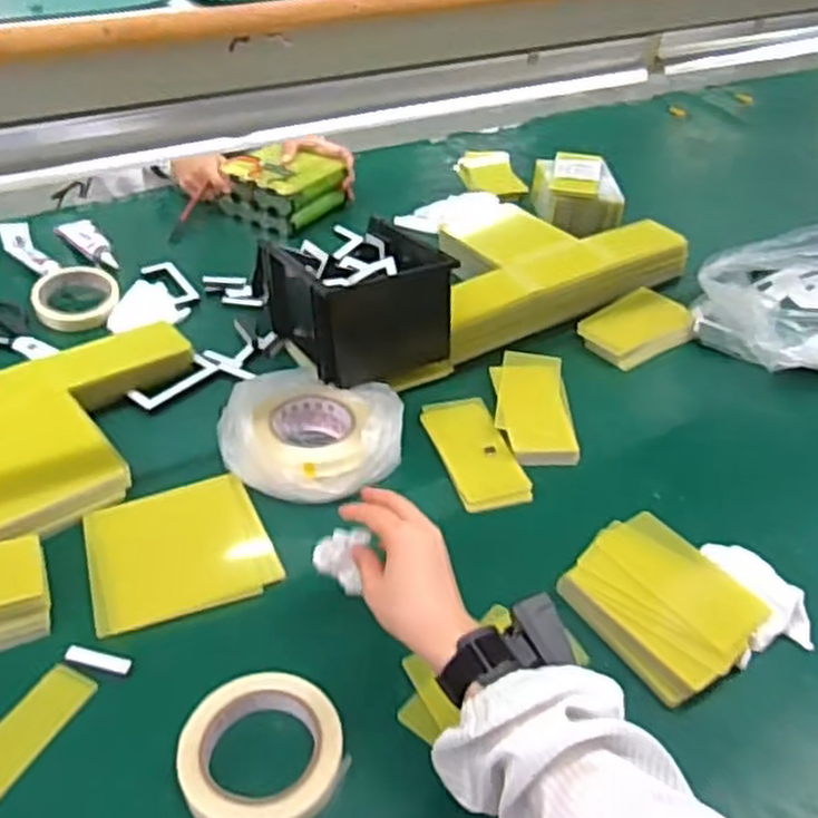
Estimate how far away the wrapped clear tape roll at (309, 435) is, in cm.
81.0
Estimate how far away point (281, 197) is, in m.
1.161
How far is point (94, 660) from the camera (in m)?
0.627
